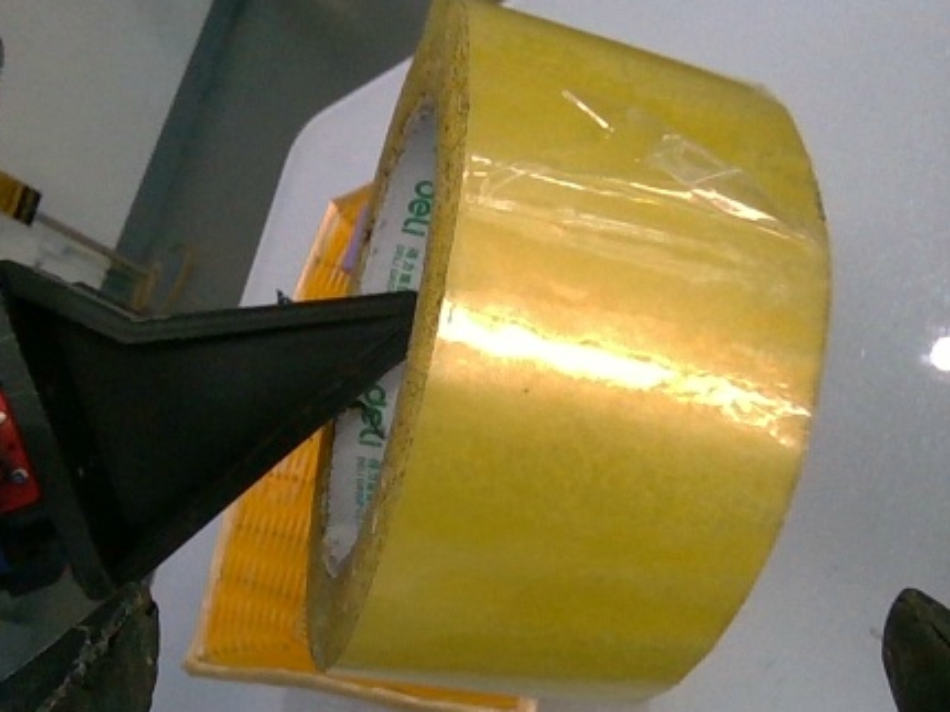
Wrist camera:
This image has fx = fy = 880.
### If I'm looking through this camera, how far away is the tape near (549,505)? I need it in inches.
That's 4 in.

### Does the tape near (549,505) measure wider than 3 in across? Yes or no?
No

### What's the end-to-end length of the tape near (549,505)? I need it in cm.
Roughly 8 cm.

